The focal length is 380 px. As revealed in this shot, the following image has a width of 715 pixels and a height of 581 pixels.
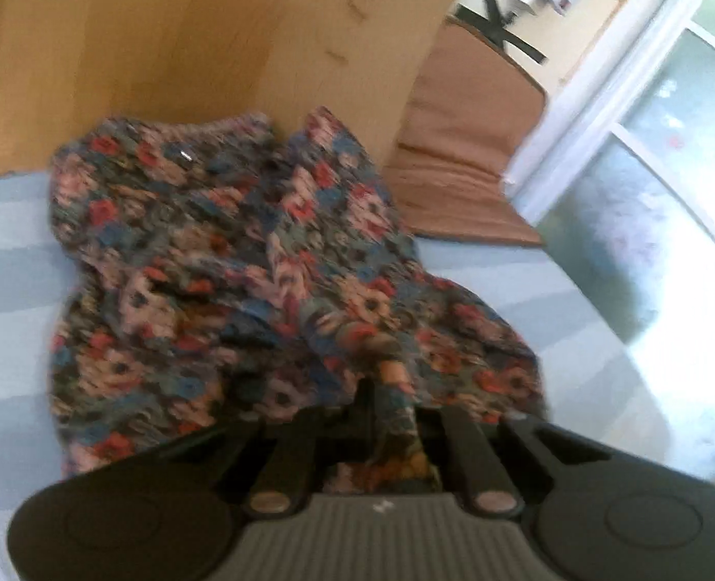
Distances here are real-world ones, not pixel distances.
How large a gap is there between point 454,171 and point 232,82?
381 mm

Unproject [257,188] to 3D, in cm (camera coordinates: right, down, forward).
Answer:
(-8.3, -8.4, 30.3)

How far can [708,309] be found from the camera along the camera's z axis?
459 millimetres

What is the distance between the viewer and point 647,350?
55.0cm

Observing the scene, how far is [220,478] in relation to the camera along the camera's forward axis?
0.063 meters

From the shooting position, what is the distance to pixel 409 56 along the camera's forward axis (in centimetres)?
40.3

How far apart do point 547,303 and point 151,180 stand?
48.3 cm

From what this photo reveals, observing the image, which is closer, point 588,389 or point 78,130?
point 78,130

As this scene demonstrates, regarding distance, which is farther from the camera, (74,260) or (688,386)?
(688,386)

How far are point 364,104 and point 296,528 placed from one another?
46.8cm

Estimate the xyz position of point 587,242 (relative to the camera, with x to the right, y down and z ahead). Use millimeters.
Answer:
(430, -91, 626)

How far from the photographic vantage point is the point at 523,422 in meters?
0.084

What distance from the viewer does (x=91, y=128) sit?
0.896 ft

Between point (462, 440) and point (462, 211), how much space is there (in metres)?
0.490

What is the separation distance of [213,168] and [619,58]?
0.720 m

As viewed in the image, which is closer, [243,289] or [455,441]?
[455,441]

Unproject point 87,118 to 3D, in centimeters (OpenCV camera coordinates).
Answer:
(-25.3, -15.8, 26.2)

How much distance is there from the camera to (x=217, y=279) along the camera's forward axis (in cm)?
19.9

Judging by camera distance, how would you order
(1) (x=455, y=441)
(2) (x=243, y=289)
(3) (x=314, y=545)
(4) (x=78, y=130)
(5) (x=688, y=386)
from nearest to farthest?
(3) (x=314, y=545)
(1) (x=455, y=441)
(2) (x=243, y=289)
(4) (x=78, y=130)
(5) (x=688, y=386)

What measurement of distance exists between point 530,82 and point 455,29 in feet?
0.711

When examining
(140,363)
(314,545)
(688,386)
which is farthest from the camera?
(688,386)

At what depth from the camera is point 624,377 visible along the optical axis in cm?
45.4

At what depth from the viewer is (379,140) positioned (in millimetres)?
484
